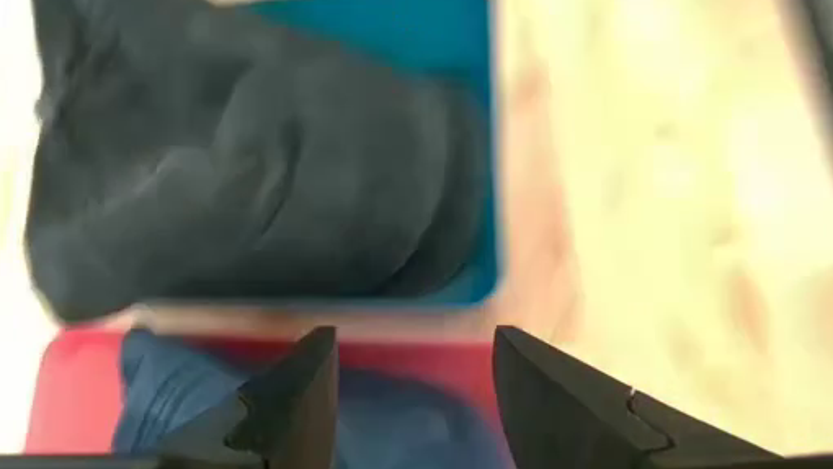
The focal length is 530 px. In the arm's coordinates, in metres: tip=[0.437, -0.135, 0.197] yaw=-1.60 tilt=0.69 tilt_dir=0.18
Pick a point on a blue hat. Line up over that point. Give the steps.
Blue hat: pixel (399, 437)
Spot straight below the gripper: (449, 403)
Error right in the picture ≈ -0.024 m
Error up in the picture ≈ -0.016 m
Picture right, in the arm's axes = (cos(yaw), sin(yaw)) = (cos(-1.60), sin(-1.60)) = (-0.029, -1.000)
Picture up, in the arm's axes = (-sin(yaw), cos(yaw)) = (1.000, -0.029)
Move = error right * picture right + error up * picture up = -0.024 * (-0.029, -1.000) + (-0.016) * (1.000, -0.029) = (-0.015, 0.024) m
Goal = tip + move = (0.437, -0.135) + (-0.015, 0.024) = (0.422, -0.111) m
Distance to move = sqrt((-0.015)^2 + 0.024^2) = 0.028 m
Already lined up (within 0.02 m)? 0.028 >= 0.02, so no
